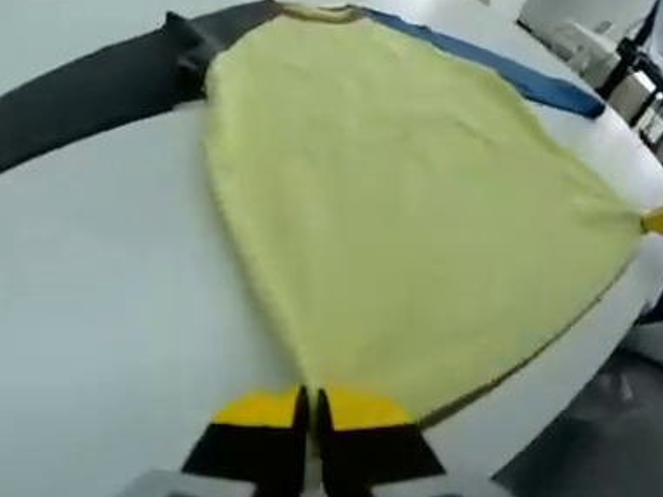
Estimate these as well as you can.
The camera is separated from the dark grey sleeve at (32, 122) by 19 centimetres.
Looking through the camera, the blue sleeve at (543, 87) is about 44 centimetres away.
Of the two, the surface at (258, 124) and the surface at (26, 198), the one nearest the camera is the surface at (26, 198).
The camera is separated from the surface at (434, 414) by 15 centimetres.
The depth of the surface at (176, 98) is 24 centimetres.
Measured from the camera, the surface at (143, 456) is 12 centimetres away.
